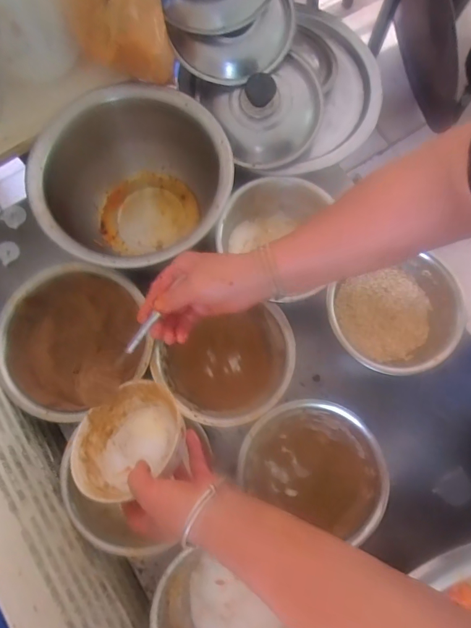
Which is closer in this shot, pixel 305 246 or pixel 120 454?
pixel 305 246

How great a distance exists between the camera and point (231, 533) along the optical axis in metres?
0.33

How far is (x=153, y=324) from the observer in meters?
0.45

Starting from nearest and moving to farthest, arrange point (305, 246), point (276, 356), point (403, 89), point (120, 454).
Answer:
point (305, 246) < point (120, 454) < point (276, 356) < point (403, 89)

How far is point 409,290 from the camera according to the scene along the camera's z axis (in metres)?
0.63

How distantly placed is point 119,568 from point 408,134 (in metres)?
1.51

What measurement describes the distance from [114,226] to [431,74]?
1.16 m

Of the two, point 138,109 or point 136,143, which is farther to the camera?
point 136,143

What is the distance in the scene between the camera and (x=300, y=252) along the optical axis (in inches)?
16.41

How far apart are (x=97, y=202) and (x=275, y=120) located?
0.31 metres

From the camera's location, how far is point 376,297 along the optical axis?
0.64 m

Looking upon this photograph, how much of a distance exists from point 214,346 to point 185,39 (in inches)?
17.23

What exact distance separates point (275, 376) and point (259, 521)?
25.7 centimetres

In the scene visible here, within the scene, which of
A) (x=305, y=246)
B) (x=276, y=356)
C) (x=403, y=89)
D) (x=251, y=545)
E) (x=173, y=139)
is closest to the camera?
(x=251, y=545)

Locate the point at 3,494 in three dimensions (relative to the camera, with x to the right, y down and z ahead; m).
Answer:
(-0.230, 0.179, 0.409)

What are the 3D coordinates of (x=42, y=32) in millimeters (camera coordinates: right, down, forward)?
(-239, -348, 510)

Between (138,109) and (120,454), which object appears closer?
(120,454)

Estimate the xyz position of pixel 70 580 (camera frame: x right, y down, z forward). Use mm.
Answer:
(-172, 278, 430)

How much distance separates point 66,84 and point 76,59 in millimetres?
42

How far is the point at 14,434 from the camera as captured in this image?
0.50 meters

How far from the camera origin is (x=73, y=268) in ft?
1.88

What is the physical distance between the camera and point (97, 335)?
24.17 inches

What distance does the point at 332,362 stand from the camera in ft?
2.12
